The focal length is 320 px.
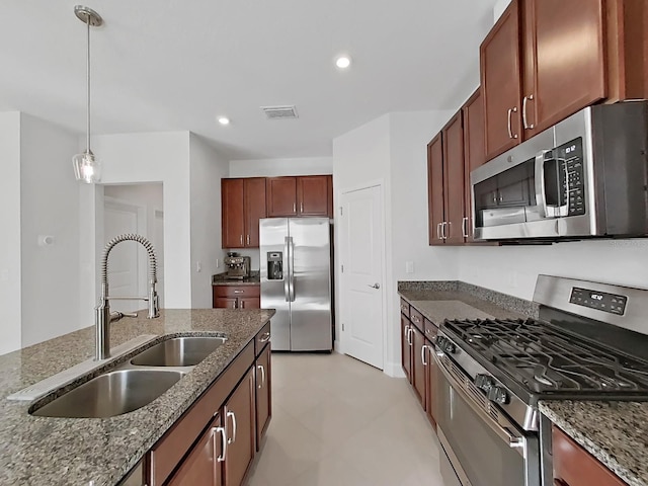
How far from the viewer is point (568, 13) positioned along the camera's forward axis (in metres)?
1.13

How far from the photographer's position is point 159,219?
555 cm

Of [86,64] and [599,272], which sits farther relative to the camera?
[86,64]

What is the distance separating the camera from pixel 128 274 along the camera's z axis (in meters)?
4.84

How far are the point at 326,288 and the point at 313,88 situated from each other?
7.66 ft

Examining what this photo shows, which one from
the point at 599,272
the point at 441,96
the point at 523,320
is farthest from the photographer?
the point at 441,96

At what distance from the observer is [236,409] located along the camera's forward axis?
5.05ft

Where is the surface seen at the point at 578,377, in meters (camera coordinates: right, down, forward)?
(0.81, 0.43, 1.02)

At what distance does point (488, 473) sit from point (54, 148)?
4683 millimetres

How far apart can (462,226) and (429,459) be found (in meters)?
1.56

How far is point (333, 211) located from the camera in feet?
14.5

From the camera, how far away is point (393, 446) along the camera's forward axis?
7.14ft

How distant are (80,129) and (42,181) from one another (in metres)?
0.74

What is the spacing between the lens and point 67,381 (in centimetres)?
111

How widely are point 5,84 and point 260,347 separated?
3057mm

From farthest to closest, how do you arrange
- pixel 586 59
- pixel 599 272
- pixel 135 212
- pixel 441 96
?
1. pixel 135 212
2. pixel 441 96
3. pixel 599 272
4. pixel 586 59

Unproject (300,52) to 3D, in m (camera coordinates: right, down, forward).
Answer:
(-0.17, -1.35, 2.26)

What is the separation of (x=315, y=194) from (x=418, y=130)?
1.73m

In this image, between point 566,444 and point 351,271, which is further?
point 351,271

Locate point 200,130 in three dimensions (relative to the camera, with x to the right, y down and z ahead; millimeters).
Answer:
(-1426, -1308, 3695)

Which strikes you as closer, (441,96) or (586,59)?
(586,59)

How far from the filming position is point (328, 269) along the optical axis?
161 inches

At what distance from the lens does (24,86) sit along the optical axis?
8.79ft
